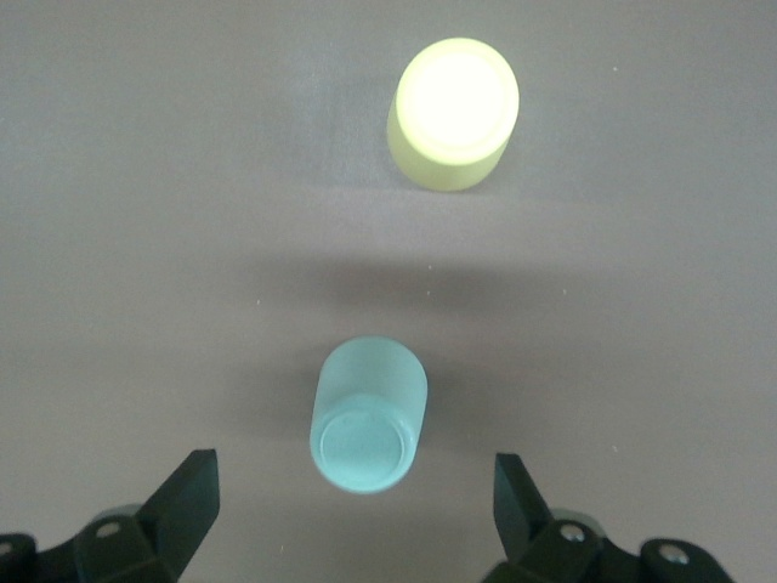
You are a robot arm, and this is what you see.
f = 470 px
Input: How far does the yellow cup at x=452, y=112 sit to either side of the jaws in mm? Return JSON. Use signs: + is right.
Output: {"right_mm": 39}
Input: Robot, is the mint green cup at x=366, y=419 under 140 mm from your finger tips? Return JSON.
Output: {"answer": true}
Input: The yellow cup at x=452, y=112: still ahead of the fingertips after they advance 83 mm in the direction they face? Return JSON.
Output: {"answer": false}
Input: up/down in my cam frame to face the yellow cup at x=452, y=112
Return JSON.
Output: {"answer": "up"}
